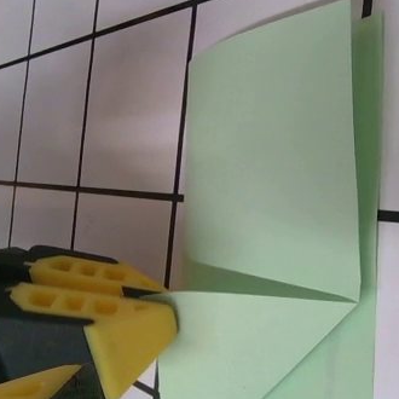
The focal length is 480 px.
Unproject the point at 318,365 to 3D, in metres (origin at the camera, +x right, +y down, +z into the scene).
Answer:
(0.045, 0.062, 0.173)

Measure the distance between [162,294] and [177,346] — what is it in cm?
2.6

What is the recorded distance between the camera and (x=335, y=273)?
0.172 m

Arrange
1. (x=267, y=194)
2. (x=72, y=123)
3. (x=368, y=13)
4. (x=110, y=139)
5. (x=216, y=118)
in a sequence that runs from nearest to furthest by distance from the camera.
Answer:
(x=368, y=13) → (x=267, y=194) → (x=216, y=118) → (x=110, y=139) → (x=72, y=123)

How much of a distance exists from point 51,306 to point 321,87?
13.2cm

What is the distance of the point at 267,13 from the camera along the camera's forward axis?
0.683ft

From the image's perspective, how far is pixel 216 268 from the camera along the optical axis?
0.218 m

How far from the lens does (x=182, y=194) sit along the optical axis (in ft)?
0.793

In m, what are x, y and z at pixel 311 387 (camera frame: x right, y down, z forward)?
(0.042, 0.071, 0.175)

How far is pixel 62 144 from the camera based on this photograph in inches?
13.42

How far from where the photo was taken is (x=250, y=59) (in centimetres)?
21.3

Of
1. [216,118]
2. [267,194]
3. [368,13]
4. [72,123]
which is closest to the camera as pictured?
[368,13]

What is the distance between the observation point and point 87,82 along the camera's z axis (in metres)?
0.322

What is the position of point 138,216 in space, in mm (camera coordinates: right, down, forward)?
(-33, 9, 267)

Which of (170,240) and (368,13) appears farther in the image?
(170,240)

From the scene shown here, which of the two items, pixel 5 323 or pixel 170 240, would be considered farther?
pixel 170 240

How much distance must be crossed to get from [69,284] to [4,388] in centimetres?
12.3

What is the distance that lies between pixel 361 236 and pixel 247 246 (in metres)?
0.056

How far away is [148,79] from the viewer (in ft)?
0.890

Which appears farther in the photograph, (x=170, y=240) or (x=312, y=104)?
(x=170, y=240)

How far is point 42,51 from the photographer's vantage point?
1.239 ft

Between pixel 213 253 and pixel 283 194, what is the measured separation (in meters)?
0.047

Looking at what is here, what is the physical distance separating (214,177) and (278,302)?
6.8 centimetres
